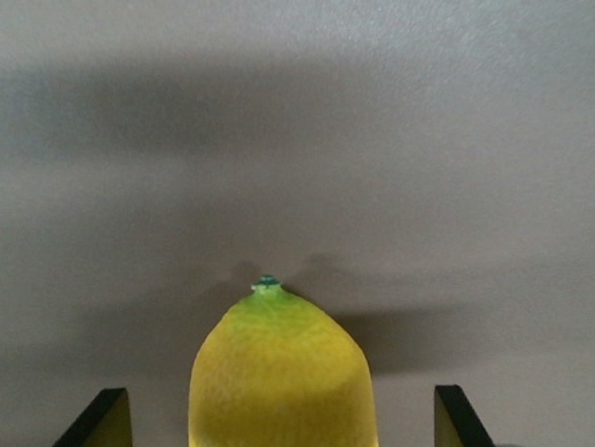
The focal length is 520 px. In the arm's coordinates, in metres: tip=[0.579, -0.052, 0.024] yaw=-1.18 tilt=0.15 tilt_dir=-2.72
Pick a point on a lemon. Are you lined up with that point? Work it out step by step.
Lemon: at (285, 408)
Spot straight below the gripper: (283, 394)
Offset right in the image ≈ 0.002 m
Offset up in the image ≈ 0.010 m, ignoring height (the point only appears below the landing spot because of the viewpoint)
Image right, in the arm's axes = (cos(yaw), sin(yaw)) = (cos(-1.18), sin(-1.18)) = (0.381, -0.925)
Image up, in the arm's axes = (-sin(yaw), cos(yaw)) = (0.925, 0.381)
Move = offset right × image right + offset up × image up = 0.002 × (0.381, -0.925) + 0.010 × (0.925, 0.381) = (0.010, 0.002) m
New position = tip + move = (0.579, -0.052) + (0.010, 0.002) = (0.589, -0.050) m
Distance to move = √(0.010² + 0.002²) = 0.010 m
Lined up (within 0.02 m)? 0.010 < 0.02, so yes
